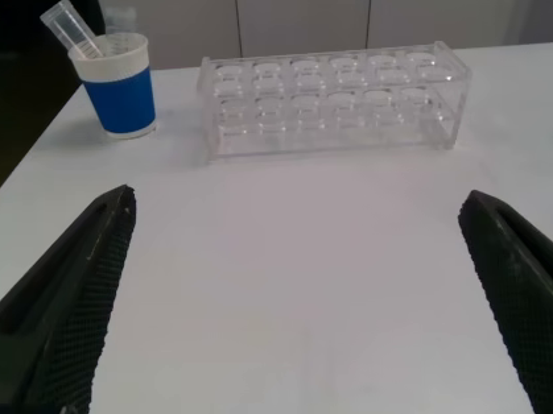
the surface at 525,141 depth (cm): 41.7
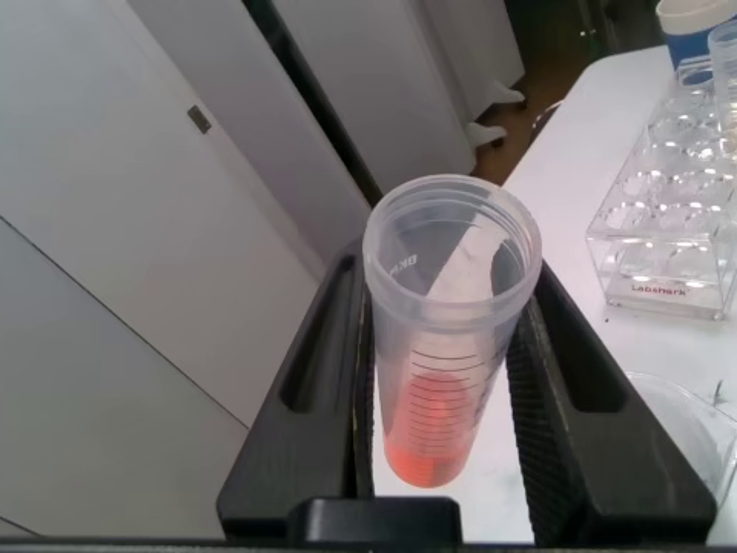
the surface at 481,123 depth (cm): 218.6
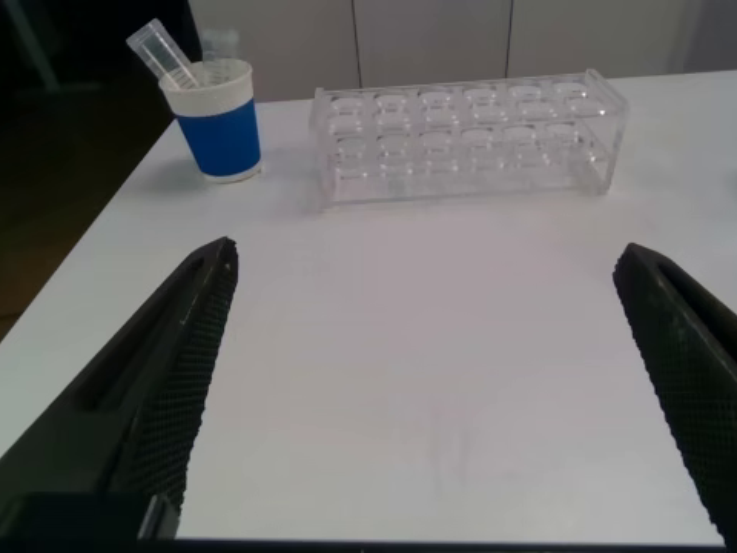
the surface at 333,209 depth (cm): 41.7
